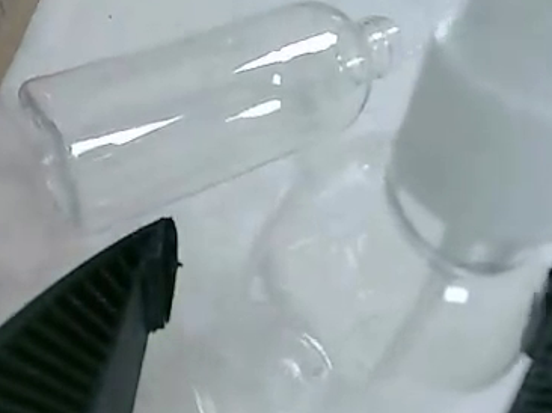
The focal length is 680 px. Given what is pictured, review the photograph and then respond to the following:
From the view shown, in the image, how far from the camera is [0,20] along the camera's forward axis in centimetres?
18.0

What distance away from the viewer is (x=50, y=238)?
0.178 metres

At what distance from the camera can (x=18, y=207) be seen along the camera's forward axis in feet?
0.589

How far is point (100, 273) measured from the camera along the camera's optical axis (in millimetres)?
114

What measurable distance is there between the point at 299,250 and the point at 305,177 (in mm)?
26

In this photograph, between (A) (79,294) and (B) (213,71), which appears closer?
(A) (79,294)

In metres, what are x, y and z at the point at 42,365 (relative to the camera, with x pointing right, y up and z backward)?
(-0.032, -0.022, -0.094)

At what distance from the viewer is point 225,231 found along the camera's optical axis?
19.2 centimetres

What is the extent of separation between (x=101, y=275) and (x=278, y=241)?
86 millimetres

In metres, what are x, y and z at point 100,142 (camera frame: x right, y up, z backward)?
(-0.051, 0.019, -0.194)

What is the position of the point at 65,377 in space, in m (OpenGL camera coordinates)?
(-0.029, -0.024, -0.093)

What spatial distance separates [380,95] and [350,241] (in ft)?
0.200

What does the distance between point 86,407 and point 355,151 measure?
146 millimetres

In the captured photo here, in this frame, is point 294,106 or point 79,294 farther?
point 294,106

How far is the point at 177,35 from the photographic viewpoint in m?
0.223

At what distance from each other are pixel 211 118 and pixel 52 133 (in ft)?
0.158

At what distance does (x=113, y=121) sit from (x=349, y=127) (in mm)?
77

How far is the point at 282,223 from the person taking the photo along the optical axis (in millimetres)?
198

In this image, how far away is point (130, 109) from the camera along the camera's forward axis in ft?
0.661

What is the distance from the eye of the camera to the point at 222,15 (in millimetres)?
232
